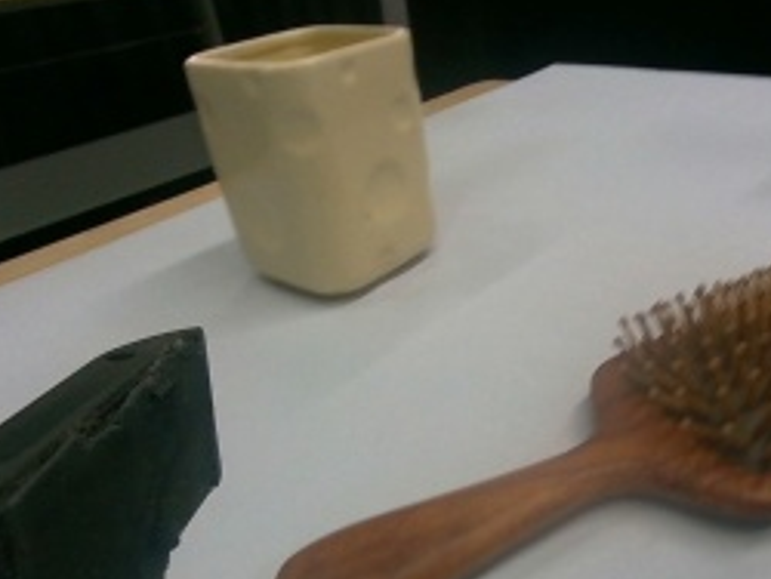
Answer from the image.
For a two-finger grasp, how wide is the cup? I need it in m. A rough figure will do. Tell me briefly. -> The cup: about 0.10m.
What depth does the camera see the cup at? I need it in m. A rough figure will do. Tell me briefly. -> Looks like 0.28m.
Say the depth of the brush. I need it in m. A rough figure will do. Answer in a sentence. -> That's 0.20m.
